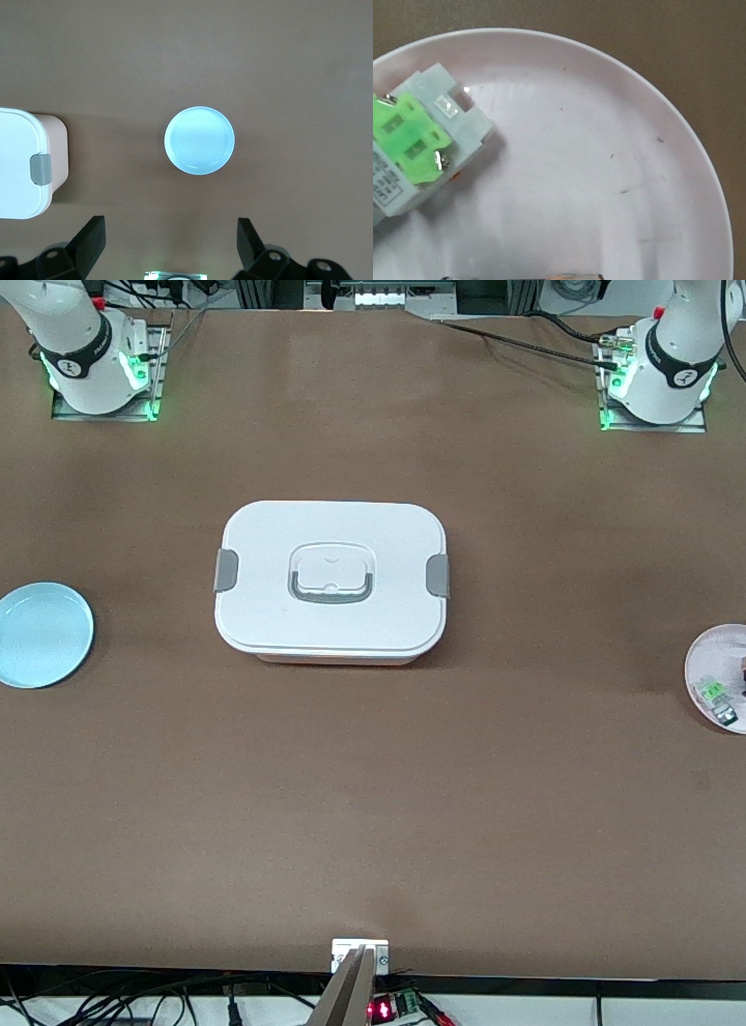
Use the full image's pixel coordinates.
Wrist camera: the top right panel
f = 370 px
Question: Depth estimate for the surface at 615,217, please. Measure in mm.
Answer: 161 millimeters

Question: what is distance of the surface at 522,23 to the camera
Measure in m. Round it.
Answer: 0.17 meters

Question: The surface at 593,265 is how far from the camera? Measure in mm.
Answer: 159 millimeters

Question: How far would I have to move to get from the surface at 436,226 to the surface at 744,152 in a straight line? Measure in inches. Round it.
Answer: 6 inches

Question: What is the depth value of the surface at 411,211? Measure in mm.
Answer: 156 millimeters

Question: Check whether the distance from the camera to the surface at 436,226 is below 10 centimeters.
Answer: no

